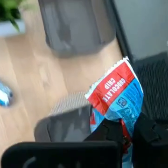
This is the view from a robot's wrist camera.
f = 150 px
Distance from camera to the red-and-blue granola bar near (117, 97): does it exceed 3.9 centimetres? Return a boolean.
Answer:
True
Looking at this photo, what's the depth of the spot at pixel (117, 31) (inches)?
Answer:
In this image, the depth of the spot at pixel (117, 31) is roughly 15.2 inches.
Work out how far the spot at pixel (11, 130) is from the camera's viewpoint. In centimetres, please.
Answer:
The spot at pixel (11, 130) appears at a camera distance of 34.0 centimetres.
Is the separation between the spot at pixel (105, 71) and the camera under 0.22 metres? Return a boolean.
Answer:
False
